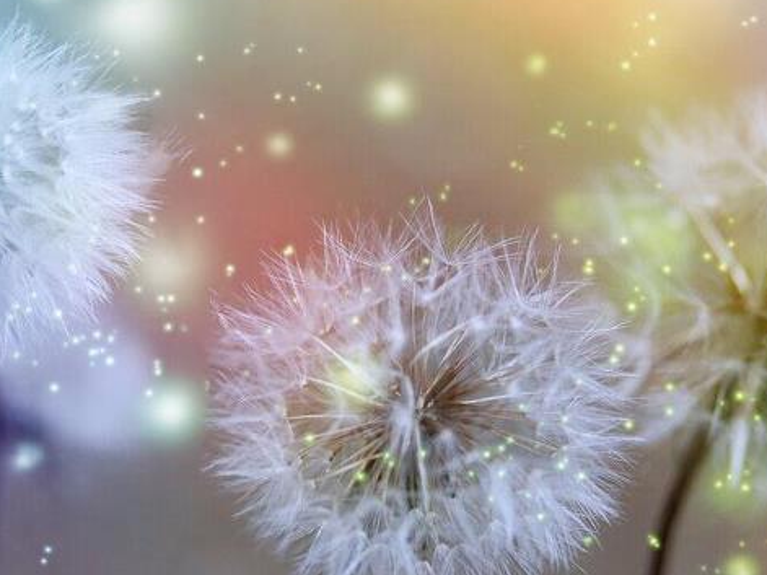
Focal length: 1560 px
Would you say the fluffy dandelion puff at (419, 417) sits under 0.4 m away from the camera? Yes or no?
yes
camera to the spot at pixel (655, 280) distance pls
0.151 m
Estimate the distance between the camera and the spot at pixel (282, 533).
0.152 m
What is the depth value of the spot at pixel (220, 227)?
0.155 m
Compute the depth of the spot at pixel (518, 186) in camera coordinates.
0.153 m
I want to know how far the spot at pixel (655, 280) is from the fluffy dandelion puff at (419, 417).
0.026 m
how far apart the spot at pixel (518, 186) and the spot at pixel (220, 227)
0.030 m
